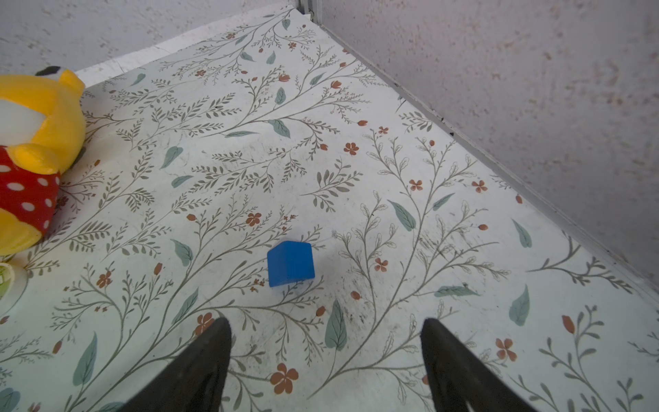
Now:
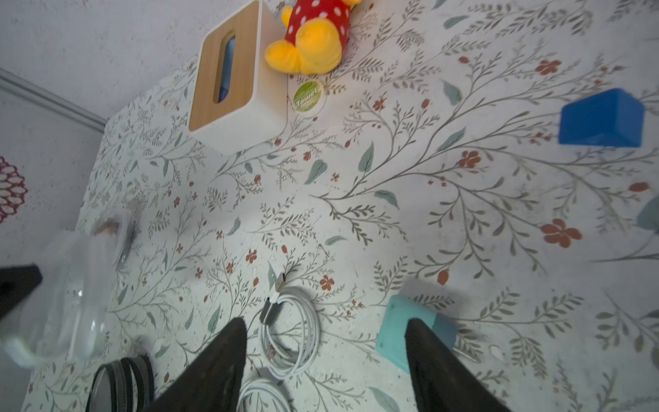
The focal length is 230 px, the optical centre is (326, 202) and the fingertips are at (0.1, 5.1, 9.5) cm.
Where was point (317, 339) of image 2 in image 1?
out of view
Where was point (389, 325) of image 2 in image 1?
out of view
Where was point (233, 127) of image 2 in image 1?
out of view
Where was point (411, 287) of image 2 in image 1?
out of view
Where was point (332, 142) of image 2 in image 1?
[31, 352]
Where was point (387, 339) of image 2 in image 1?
out of view
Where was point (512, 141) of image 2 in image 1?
[238, 294]
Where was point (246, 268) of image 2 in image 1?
out of view
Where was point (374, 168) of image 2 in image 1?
[96, 373]
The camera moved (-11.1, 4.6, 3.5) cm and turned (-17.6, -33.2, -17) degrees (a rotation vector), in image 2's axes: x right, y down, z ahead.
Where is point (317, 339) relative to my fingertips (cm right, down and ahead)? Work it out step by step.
In image 1: out of view, so can't triangulate
Depth by eye ≈ 21.2 cm
Right of the camera ≈ -0.8 cm
Down from the camera ≈ 11.8 cm
Offset = (right, down, depth) − fingertips = (-0.8, 11.8, 21.2) − (0.1, 5.1, 9.5) = (-0.9, 6.7, 11.7) cm
Between the fingers? no
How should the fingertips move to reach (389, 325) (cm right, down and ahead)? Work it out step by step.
In image 1: out of view, so can't triangulate
Depth by eye ≈ 16.6 cm
Right of the camera ≈ 4.5 cm
Down from the camera ≈ 8.3 cm
Offset = (right, down, depth) − fingertips = (4.5, 8.3, 16.6) − (0.1, 5.1, 9.5) = (4.4, 3.2, 7.1) cm
Between the fingers? no
